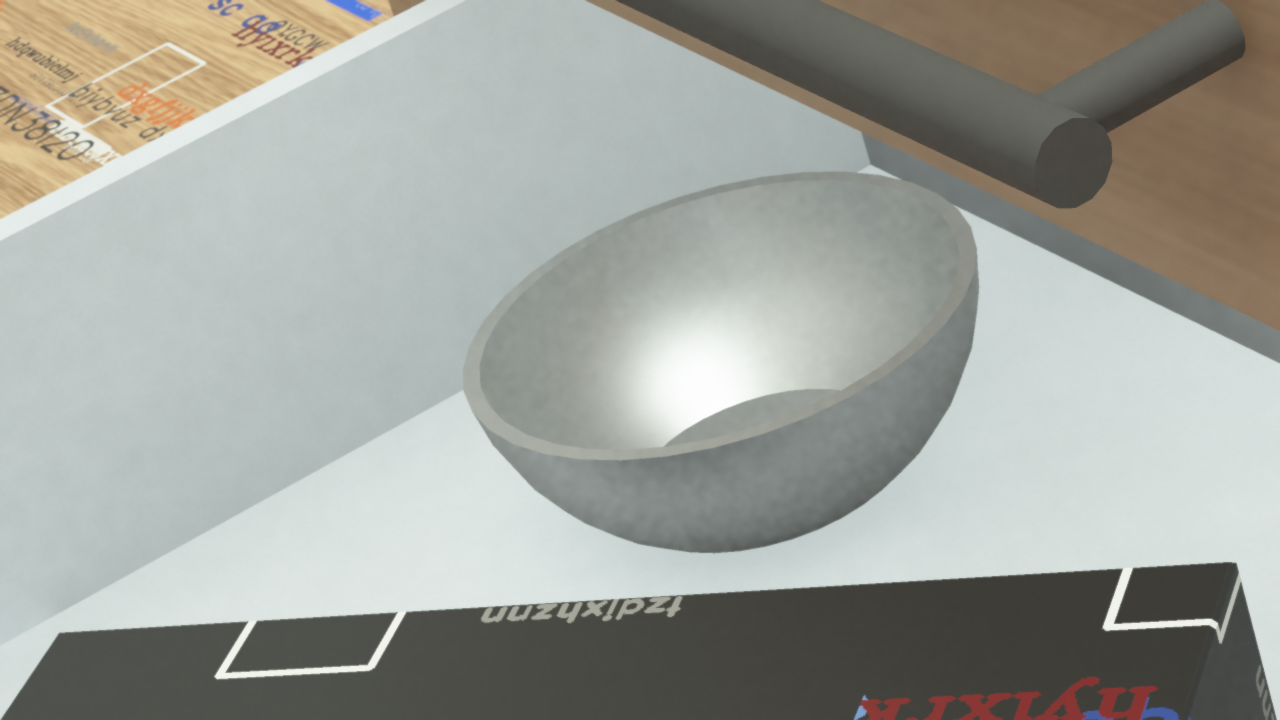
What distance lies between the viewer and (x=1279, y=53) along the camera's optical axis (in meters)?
0.492

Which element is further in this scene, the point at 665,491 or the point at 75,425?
the point at 75,425

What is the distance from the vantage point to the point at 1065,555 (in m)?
0.683

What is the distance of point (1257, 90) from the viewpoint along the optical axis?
1.641 ft

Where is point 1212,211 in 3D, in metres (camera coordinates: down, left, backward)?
(-0.019, -0.071, -0.524)

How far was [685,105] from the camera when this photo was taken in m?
0.795

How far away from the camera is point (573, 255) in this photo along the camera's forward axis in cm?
74.4

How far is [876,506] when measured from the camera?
71.3 centimetres

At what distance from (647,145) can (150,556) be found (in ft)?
0.399

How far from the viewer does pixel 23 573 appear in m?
0.754

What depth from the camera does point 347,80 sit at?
0.757m

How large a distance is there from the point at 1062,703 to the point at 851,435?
0.106 m

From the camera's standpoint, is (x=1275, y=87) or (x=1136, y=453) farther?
(x=1136, y=453)

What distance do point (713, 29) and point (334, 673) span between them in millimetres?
148

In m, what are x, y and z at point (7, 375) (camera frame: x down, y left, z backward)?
(0.003, 0.111, -0.740)

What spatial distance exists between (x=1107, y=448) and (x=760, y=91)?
0.420ft

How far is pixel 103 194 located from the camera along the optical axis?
0.739 metres

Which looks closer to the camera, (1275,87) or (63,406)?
(1275,87)

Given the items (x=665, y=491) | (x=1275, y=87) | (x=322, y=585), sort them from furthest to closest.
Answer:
(x=322, y=585) → (x=665, y=491) → (x=1275, y=87)

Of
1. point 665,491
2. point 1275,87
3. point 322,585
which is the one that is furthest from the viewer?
point 322,585

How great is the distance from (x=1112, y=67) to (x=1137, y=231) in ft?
0.185

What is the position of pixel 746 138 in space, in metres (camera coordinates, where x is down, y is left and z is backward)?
(-0.042, -0.020, -0.804)

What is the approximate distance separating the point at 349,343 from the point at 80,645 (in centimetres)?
11.9
